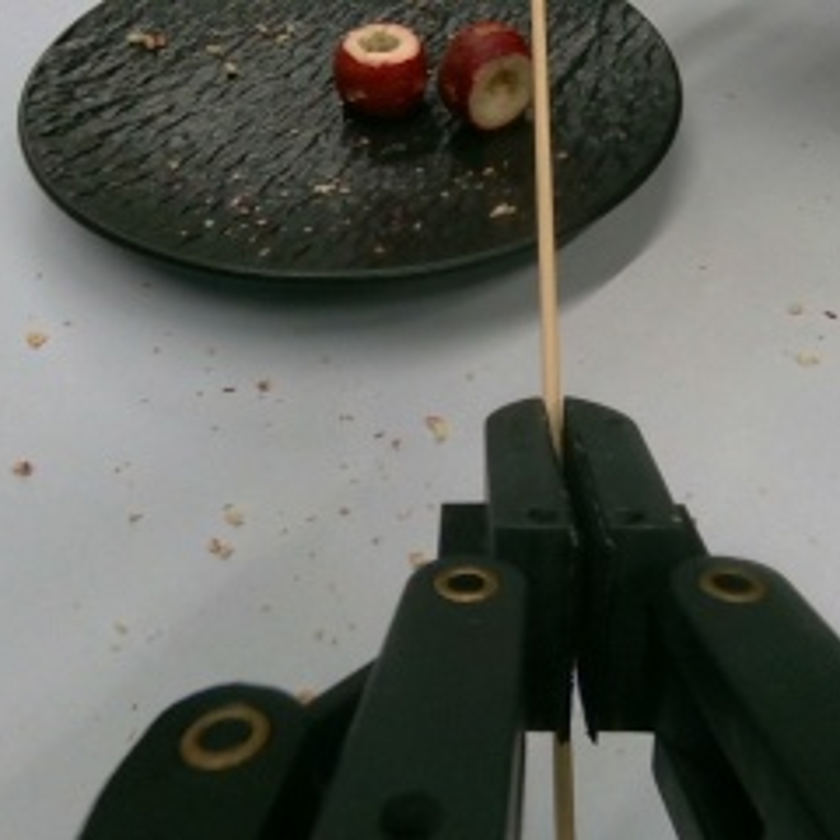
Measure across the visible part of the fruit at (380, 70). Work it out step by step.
True size ≈ 2.9 cm
Opposite edges: (334, 70), (425, 70)
Size in pixels = 425 − 334 = 91 px
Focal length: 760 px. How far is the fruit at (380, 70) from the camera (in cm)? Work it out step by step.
Distance = focal length × true size / size in pixels = 760 × 2.9 / 91 = 24.2 cm
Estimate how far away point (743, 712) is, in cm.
5.4
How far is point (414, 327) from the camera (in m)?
0.207
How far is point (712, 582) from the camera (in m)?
0.069
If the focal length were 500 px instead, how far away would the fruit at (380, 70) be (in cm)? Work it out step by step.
Distance = focal length × true size / size in pixels = 500 × 2.9 / 91 = 15.9 cm
